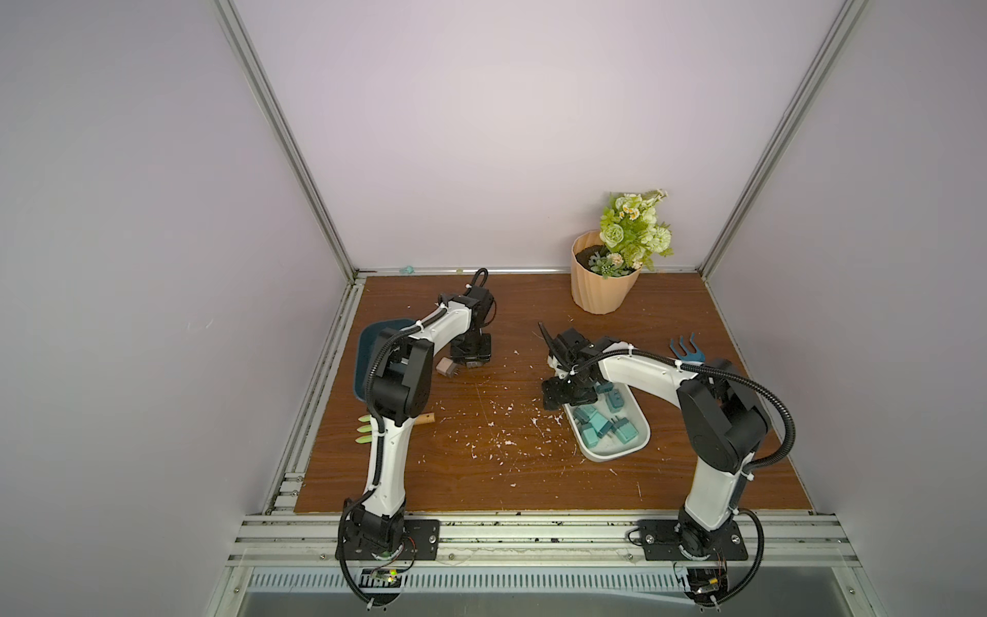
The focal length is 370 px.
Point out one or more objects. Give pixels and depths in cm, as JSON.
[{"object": "teal plug", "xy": [589, 436], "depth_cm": 84.2}, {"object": "teal plug", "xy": [600, 424], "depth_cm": 87.0}, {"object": "teal plug lone", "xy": [615, 401], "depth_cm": 89.1}, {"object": "green artificial flower plant", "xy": [631, 230], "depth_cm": 94.3}, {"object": "peach ribbed flower pot", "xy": [593, 292], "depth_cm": 103.4}]
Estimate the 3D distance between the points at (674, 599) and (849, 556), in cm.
37.6
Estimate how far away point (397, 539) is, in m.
0.678
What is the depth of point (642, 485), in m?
0.815
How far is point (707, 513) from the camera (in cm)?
61.2
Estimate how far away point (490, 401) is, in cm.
94.5
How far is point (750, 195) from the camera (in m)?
1.006
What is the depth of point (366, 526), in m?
0.653
